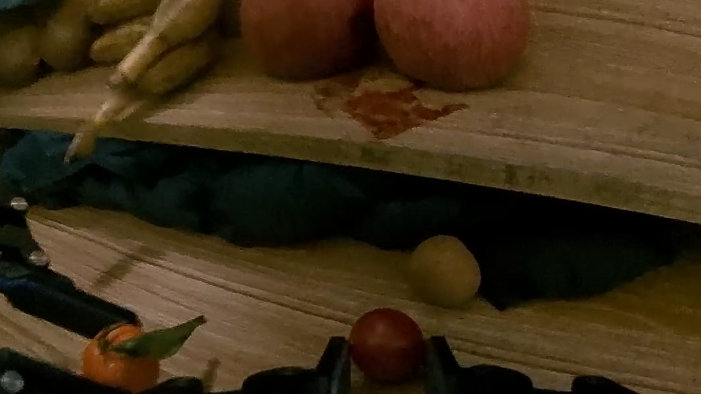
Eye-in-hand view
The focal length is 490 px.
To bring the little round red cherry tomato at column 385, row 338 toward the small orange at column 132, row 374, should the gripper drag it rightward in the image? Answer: no
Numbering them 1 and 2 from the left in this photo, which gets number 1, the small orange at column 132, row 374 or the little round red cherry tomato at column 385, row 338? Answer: the small orange
